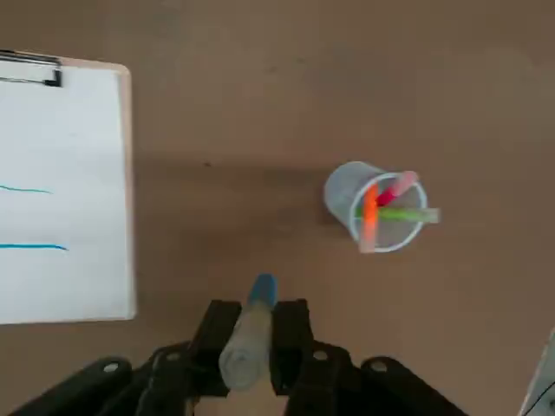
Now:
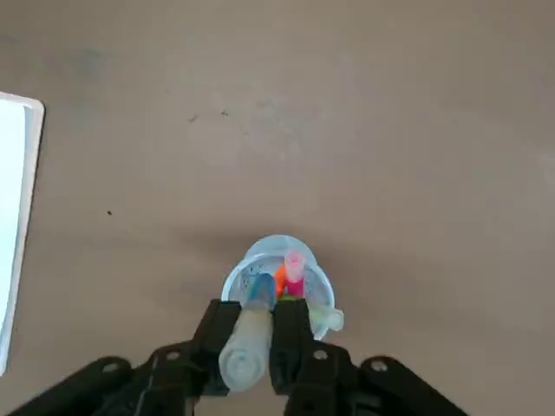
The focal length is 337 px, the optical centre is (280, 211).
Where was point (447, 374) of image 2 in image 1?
[468, 246]
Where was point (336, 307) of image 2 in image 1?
[395, 212]
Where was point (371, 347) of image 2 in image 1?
[419, 237]
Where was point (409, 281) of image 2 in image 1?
[445, 184]
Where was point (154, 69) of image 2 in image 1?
[234, 23]
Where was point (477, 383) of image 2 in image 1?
[486, 248]
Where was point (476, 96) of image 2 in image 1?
[497, 28]
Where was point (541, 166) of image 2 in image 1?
[537, 83]
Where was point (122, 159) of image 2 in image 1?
[213, 114]
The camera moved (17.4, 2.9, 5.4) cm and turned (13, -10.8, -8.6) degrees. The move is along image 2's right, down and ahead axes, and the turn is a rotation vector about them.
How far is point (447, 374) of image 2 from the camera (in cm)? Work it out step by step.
Same point in image 1: (468, 246)
Lens distortion: small
With the camera's turn undone = (468, 246) rotated by (-13, 10.8, 8.6) degrees = (564, 378)
Parallax in x = 564 − 447 = 117 px
Pixels from centre = 564 − 280 = 284 px
Depth = (focal length × move right − pixels from centre × move ahead) / parallax = (337 × 17.4 − 284 × 5.4) / 117 = (5863.8 − 1533.6) / 117 = 4330.2 / 117 = 37.0 cm
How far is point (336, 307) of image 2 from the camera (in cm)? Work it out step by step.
Same point in image 1: (395, 212)
Lens distortion: small
With the camera's turn undone = (395, 212) rotated by (-13, 10.8, 8.6) degrees = (470, 318)
Parallax in x = 470 − 336 = 134 px
Pixels from centre = 470 − 280 = 190 px
Depth = (focal length × move right − pixels from centre × move ahead) / parallax = (337 × 17.4 − 190 × 5.4) / 134 = (5863.8 − 1026) / 134 = 4837.8 / 134 = 36.1 cm
